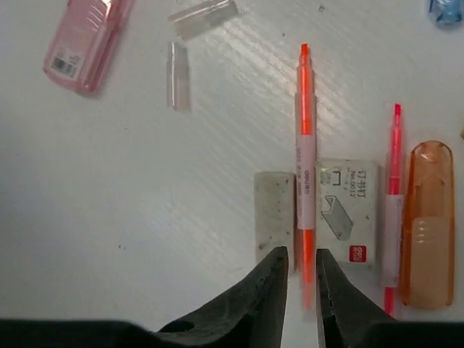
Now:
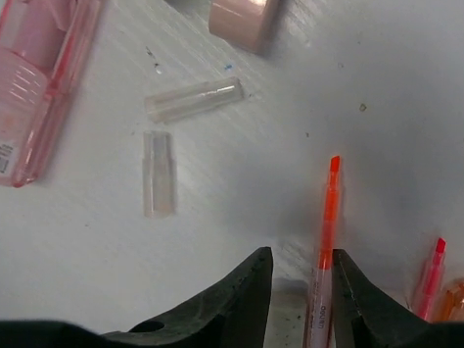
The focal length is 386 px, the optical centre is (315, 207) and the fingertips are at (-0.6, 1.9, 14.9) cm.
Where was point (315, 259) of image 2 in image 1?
[297, 130]
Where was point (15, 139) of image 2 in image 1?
[82, 51]
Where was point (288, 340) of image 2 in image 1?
[280, 206]
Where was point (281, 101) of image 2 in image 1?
[263, 12]
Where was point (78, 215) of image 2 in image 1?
[120, 120]
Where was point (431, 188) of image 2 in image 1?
[382, 63]
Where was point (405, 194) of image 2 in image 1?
[363, 71]
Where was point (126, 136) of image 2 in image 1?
[157, 53]
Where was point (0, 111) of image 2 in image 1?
[74, 31]
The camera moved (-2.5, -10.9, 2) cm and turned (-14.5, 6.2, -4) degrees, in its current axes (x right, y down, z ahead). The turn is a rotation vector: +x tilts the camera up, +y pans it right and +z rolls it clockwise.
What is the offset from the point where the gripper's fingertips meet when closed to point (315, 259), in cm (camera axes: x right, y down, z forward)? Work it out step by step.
In image 1: (297, 130)
Lens distortion: small
Corrected for the turn = (297, 130) rotated by (14.5, -6.2, 4) degrees = (261, 16)
Shift in y = 16 − 259 = -243 px
Pixels from centre = 16 − 207 = -191 px
Depth = (focal length × move down − pixels from centre × move ahead) ÷ shift = (386 × (-10.9) − (-191) × 2) ÷ (-243) = (-4207.4 − (-382)) ÷ (-243) = -3825.4 ÷ (-243) = 15.7 cm
Right of the camera = (x − centre x) × depth ÷ focal length = (315 − 315) × 15.7 ÷ 386 = 0.0 cm
Down from the camera = (y − centre y) × depth ÷ focal length = (259 − 207) × 15.7 ÷ 386 = 2.1 cm
Offset = (right, down, depth) − fingertips = (0.0, 2.1, 15.7) − (-0.6, 1.9, 14.9) = (0.6, 0.2, 0.8) cm
Would closing now pinch that exact spot? yes
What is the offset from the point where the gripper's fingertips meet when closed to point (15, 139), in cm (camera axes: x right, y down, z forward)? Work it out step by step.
In image 1: (82, 51)
Lens distortion: small
Corrected for the turn = (82, 51) rotated by (14.5, -6.2, 4) degrees = (-8, -122)
Shift in y = -122 − 139 = -261 px
Pixels from centre = -122 − 207 = -329 px
Depth = (focal length × move down − pixels from centre × move ahead) ÷ shift = (386 × (-10.9) − (-329) × 2) ÷ (-261) = (-4207.4 − (-658)) ÷ (-261) = -3549.4 ÷ (-261) = 13.6 cm
Right of the camera = (x − centre x) × depth ÷ focal length = (15 − 315) × 13.6 ÷ 386 = -10.6 cm
Down from the camera = (y − centre y) × depth ÷ focal length = (139 − 207) × 13.6 ÷ 386 = -2.4 cm
Offset = (right, down, depth) − fingertips = (-10.6, -2.4, 13.6) − (-0.6, 1.9, 14.9) = (-10.0, -4.3, -1.3) cm
Would closing now pinch that exact spot? no
